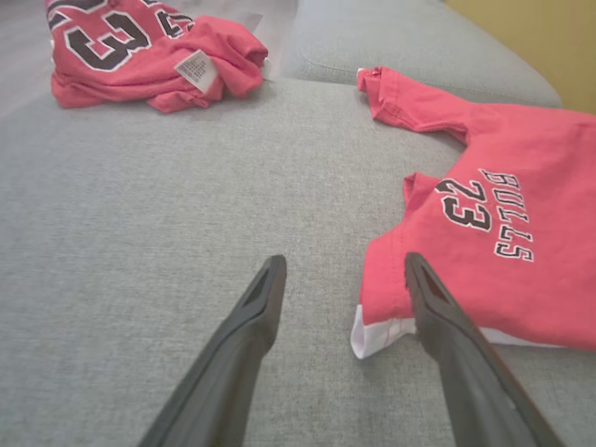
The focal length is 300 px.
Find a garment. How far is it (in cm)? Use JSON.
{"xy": [124, 39], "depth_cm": 27.3}
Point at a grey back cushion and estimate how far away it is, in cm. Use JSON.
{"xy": [124, 207], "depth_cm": 17.2}
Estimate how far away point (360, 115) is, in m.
0.28
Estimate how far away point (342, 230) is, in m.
0.18
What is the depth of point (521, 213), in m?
0.18
